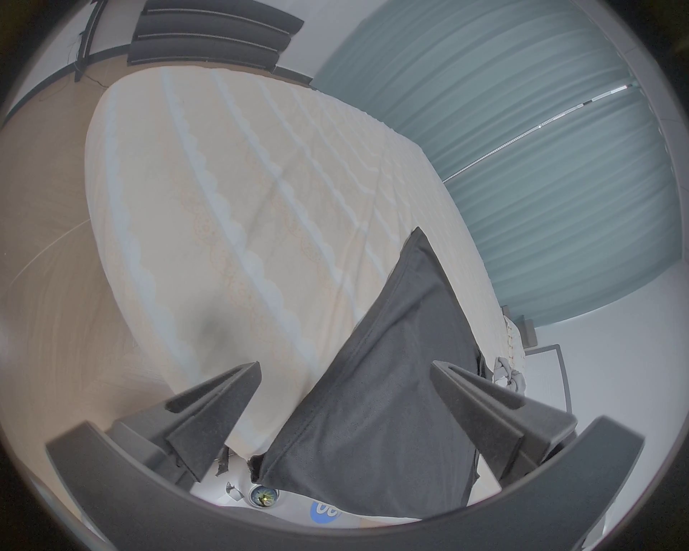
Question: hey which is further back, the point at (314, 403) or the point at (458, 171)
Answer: the point at (458, 171)

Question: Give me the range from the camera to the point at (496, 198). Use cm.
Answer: 111.6 centimetres

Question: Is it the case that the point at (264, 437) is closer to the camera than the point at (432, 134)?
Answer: yes

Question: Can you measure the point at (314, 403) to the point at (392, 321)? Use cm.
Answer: 13.0 centimetres

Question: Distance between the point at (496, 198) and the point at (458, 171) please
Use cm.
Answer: 36.1 centimetres

